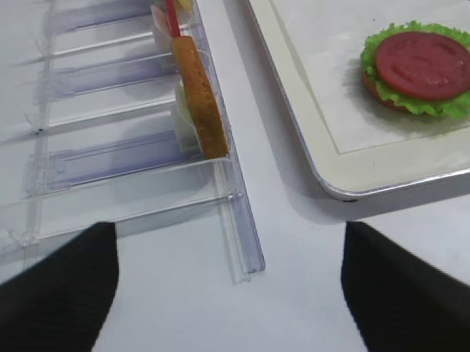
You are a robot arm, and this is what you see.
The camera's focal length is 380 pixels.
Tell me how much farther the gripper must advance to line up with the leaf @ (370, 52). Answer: 0.265 metres
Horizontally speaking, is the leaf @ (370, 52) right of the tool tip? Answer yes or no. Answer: yes
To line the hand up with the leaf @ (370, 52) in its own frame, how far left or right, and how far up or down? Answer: right by 0.134 metres, up by 0.033 metres
